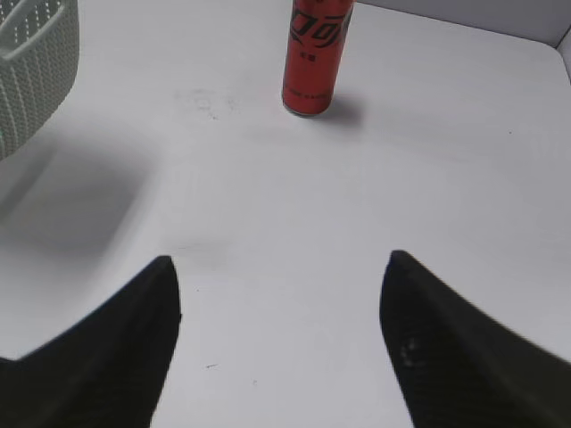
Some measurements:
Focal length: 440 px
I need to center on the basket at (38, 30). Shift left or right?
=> left
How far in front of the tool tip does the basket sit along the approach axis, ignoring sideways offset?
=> 19.7 cm
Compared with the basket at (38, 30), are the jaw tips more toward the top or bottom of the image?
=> bottom
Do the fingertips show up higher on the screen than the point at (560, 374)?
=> yes
